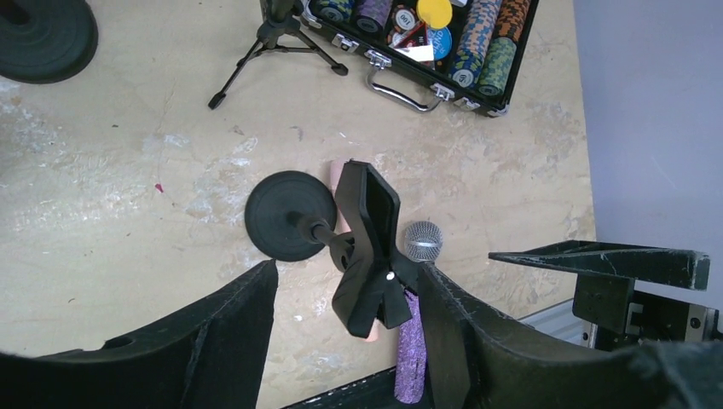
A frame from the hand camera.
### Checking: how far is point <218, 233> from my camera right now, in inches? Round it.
17

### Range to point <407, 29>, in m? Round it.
0.47

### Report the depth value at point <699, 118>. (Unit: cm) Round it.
48

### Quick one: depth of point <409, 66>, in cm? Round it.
45

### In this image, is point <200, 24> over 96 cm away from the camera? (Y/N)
N

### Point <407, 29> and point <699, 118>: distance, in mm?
406

